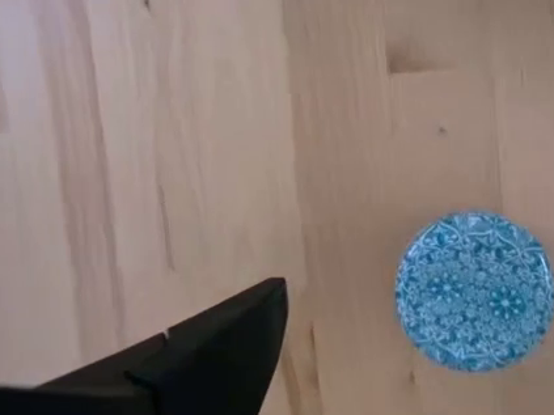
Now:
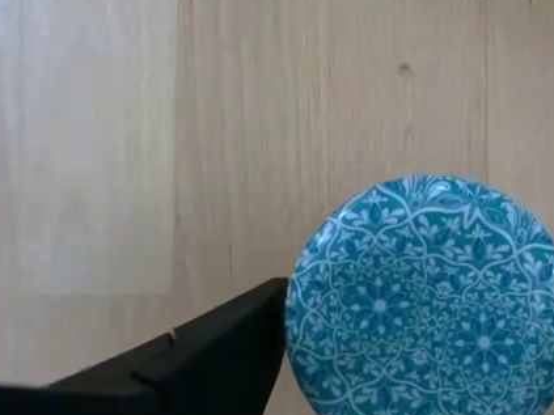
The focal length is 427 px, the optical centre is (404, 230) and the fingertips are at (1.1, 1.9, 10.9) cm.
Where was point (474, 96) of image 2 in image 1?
[488, 144]
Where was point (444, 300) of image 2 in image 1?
[482, 281]
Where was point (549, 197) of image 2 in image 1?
[542, 204]
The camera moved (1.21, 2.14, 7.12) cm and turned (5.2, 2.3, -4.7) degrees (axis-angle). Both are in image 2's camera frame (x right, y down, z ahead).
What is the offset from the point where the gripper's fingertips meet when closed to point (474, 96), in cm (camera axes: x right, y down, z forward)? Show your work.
Match in image 1: (488, 144)
Lens distortion: small
With the camera's turn undone = (488, 144) rotated by (-5.2, -2.3, 4.7) degrees = (474, 190)
Shift in y = 190 - 96 = 94 px
Pixels from centre = 190 - 230 = -40 px
Depth = (focal length * move down - pixels from centre * move ahead) / shift = (427 * 2.14 - (-40) * 7.12) / 94 = (913.78 - (-284.8)) / 94 = 1198.58 / 94 = 12.8 cm
Right of the camera = (x - centre x) * depth / focal length = (474 - 404) * 12.8 / 427 = 2.1 cm
Down from the camera = (y - centre y) * depth / focal length = (96 - 230) * 12.8 / 427 = -4.0 cm
From the fingertips = (right, down, depth) - fingertips = (2.1, -4.0, 12.8) - (1.1, 1.9, 10.9) = (1.0, -5.9, 1.9) cm
Would the fingertips close on that exact spot? no
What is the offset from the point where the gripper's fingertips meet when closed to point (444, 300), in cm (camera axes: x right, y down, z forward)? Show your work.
Match in image 1: (482, 281)
Lens distortion: small
With the camera's turn undone = (482, 281) rotated by (-5.2, -2.3, 4.7) degrees = (459, 326)
Shift in y = 326 - 300 = 26 px
Pixels from centre = 326 - 230 = 96 px
Depth = (focal length * move down - pixels from centre * move ahead) / shift = (427 * 2.14 - 96 * 7.12) / 26 = (913.78 - 683.52) / 26 = 230.26 / 26 = 8.9 cm
Right of the camera = (x - centre x) * depth / focal length = (444 - 404) * 8.9 / 427 = 0.8 cm
Down from the camera = (y - centre y) * depth / focal length = (300 - 230) * 8.9 / 427 = 1.5 cm
From the fingertips = (right, down, depth) - fingertips = (0.8, 1.5, 8.9) - (1.1, 1.9, 10.9) = (-0.3, -0.4, -2.0) cm
Would the fingertips close on that exact spot? maybe
